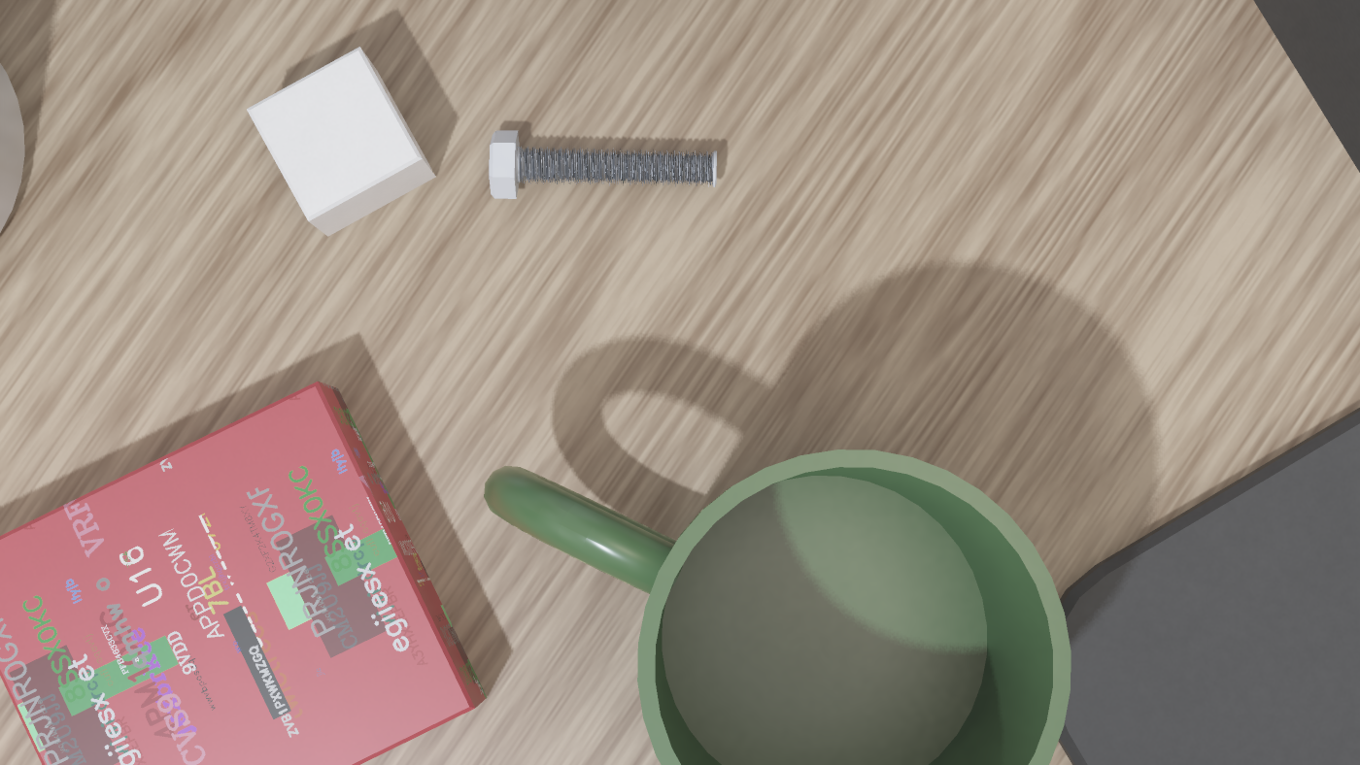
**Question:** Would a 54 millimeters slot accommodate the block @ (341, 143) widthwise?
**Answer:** Yes

